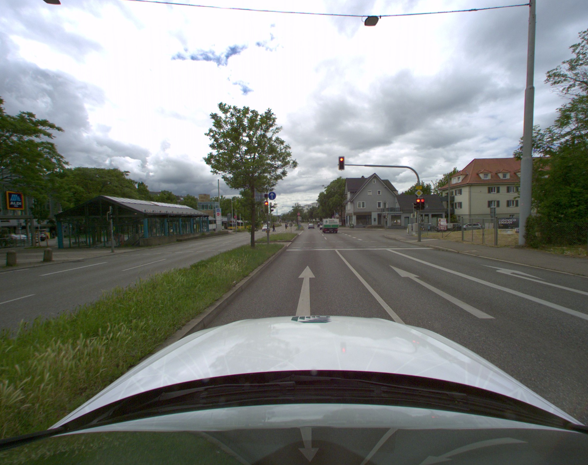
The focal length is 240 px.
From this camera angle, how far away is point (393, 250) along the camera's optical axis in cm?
1293

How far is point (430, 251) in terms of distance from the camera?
40.8ft

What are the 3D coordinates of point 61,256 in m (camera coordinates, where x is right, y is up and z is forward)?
(-15.25, -1.54, 16.68)

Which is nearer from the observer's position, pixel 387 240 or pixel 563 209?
pixel 563 209

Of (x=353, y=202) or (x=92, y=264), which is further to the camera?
(x=353, y=202)

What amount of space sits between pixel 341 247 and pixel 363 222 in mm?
39558

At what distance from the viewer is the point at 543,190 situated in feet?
35.1

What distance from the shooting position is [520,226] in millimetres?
10625

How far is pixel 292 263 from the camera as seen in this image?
9.37 m

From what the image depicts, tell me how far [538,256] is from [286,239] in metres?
15.0

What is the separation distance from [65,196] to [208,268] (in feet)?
77.9

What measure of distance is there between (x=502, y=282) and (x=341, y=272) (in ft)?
13.7

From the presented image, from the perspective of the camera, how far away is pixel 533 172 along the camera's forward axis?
1032 cm

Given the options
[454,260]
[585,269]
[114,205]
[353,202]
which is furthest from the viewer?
[353,202]

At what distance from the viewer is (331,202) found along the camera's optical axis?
6704 centimetres

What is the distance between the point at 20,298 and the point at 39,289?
1155 millimetres

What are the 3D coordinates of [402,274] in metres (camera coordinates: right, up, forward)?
(3.24, -1.22, 6.90)

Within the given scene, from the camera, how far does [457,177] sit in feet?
166

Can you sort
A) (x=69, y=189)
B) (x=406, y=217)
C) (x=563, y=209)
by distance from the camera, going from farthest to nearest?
(x=406, y=217)
(x=69, y=189)
(x=563, y=209)

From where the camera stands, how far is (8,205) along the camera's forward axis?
2622 centimetres

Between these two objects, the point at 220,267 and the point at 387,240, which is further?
the point at 387,240

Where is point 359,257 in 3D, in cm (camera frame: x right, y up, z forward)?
(299, -111, 1050)

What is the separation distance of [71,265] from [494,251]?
20671mm
